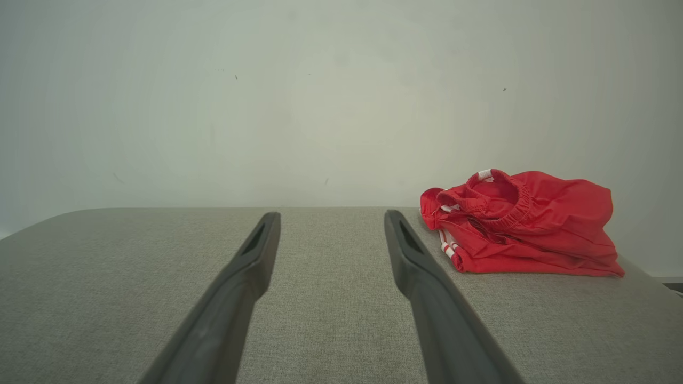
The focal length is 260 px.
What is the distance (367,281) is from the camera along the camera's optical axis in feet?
0.932

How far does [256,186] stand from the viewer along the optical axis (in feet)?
2.080

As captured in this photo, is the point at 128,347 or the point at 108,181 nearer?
the point at 128,347

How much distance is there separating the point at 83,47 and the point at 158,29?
0.651 ft

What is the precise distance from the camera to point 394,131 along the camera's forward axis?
0.562 m

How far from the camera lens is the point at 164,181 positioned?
0.648 metres

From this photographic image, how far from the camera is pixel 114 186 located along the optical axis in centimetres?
66.5

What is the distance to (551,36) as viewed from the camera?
47.5cm

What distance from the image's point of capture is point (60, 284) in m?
0.289

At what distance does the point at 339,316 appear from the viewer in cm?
24.5

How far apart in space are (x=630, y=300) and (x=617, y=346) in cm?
8.2

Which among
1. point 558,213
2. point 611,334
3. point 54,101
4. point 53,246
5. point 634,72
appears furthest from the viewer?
point 54,101

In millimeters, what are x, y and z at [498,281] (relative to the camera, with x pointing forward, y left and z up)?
(278, -167, -96)

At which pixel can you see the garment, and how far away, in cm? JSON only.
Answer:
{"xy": [523, 224], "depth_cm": 28.8}

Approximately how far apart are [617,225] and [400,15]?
2.198ft

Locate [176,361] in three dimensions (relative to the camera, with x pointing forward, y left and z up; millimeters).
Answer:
(54, 35, -36)

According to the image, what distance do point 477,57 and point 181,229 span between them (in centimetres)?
60.5

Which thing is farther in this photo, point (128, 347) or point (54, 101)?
point (54, 101)
